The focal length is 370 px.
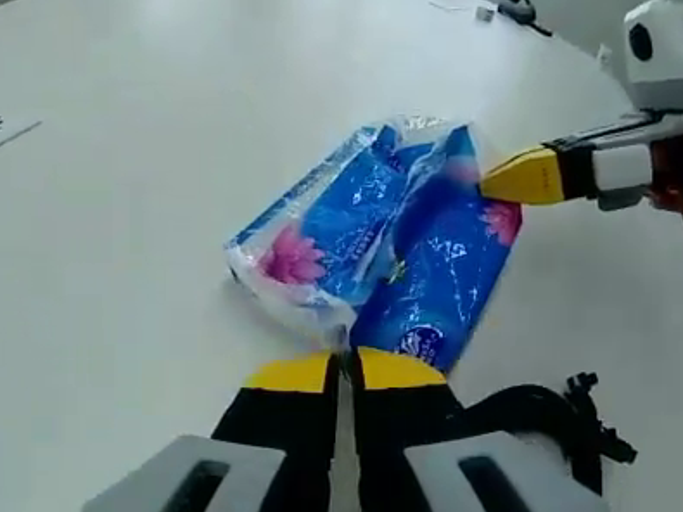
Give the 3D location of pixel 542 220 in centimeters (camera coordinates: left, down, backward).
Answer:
(-15.1, -2.1, -24.6)

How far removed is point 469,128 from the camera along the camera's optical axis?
7.26 inches

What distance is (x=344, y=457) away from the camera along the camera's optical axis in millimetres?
127

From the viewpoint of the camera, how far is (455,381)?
156 mm

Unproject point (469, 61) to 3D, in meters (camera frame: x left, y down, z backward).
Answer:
(-0.192, -0.281, -0.459)

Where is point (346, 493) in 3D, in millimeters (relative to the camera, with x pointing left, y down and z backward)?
(-2, 92, -118)

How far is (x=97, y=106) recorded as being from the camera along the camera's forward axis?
8.62 inches

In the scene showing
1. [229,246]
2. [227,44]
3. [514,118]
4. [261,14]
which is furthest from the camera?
[261,14]

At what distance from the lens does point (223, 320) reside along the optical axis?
15.2 cm

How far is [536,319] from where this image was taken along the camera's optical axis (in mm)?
187

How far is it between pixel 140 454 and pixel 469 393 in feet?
0.46

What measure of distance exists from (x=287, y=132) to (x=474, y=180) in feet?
0.44

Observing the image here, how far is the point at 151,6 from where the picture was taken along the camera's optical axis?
0.38m

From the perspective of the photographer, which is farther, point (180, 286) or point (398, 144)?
point (398, 144)

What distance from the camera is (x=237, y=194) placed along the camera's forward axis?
0.20 m

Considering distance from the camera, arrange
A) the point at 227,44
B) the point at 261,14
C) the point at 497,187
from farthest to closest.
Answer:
the point at 261,14 → the point at 227,44 → the point at 497,187

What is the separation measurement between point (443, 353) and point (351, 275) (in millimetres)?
47

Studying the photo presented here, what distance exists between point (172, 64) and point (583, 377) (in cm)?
38.9

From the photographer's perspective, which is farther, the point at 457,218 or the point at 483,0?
the point at 483,0

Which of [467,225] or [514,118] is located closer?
[467,225]

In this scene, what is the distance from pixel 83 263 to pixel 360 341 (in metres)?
0.14

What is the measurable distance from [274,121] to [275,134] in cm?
1.6

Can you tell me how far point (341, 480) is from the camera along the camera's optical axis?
12.1 cm
